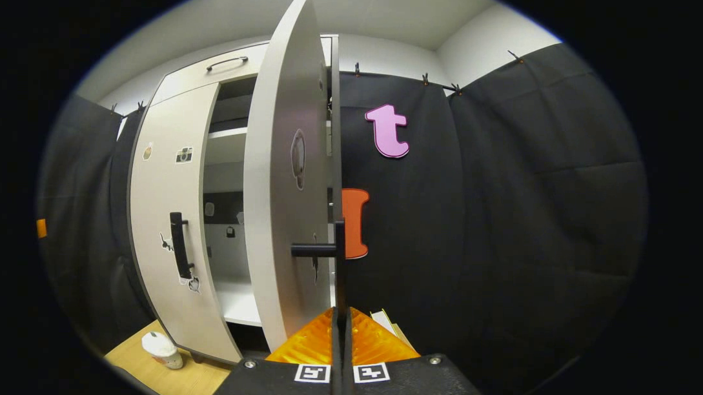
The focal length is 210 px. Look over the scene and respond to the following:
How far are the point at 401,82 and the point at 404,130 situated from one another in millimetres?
152

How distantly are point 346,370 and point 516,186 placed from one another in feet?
1.36

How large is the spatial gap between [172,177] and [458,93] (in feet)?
1.95

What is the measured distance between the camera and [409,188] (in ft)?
1.34

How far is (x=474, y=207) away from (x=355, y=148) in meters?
0.29

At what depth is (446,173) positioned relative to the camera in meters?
0.42

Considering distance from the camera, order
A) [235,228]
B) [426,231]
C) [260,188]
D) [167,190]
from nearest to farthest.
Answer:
[260,188] → [167,190] → [235,228] → [426,231]

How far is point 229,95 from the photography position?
19.4 cm

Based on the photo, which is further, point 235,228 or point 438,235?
point 438,235

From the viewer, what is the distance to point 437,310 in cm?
38.8

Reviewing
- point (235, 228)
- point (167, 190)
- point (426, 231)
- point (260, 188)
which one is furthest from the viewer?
point (426, 231)

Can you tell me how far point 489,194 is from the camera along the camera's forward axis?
363mm

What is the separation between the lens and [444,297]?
396 millimetres

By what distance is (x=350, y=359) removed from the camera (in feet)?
0.21

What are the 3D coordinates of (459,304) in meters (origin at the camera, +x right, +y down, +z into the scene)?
(0.267, 0.281, 0.384)

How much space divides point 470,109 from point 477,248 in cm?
35.8

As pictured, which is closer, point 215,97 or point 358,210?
point 215,97

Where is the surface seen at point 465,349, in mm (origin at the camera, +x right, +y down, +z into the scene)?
(304, 424, 325)

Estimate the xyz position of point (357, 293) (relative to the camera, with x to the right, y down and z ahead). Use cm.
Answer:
(1.4, 21.8, 37.6)

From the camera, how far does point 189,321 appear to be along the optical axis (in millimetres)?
137

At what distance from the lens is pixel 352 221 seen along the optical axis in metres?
0.38

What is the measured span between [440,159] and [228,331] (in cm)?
49.6

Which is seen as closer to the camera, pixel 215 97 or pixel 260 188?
pixel 260 188
